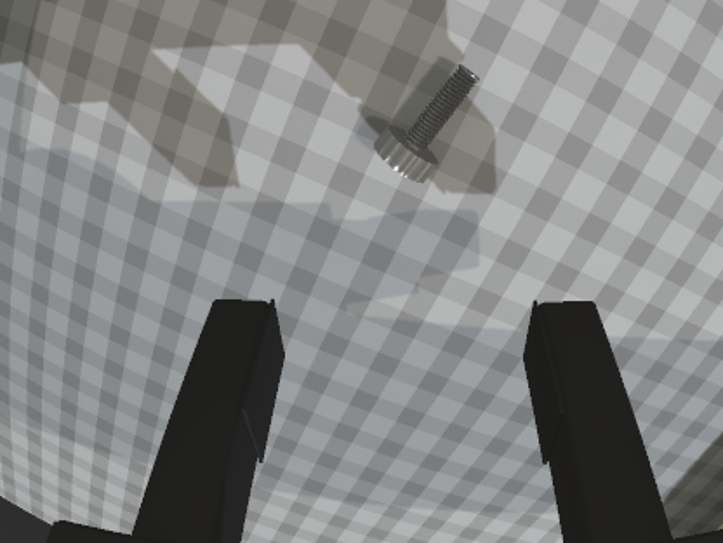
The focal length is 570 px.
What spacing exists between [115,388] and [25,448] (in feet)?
0.246

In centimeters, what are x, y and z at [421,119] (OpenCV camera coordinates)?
(1.3, -3.3, 12.0)

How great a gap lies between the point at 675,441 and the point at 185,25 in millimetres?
197

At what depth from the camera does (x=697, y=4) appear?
0.349 ft

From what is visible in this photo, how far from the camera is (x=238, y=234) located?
0.148 m

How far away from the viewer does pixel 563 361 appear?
0.303 feet

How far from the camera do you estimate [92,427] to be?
19.3cm

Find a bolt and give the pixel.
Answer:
(414, 143)

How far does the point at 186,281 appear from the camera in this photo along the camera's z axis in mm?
157

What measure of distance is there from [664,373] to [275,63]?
0.468 ft

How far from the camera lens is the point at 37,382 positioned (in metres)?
0.186

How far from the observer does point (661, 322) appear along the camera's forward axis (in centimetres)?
14.8

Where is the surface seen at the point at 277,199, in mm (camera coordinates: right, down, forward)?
(-21, -18, 142)

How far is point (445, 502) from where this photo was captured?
0.624 ft
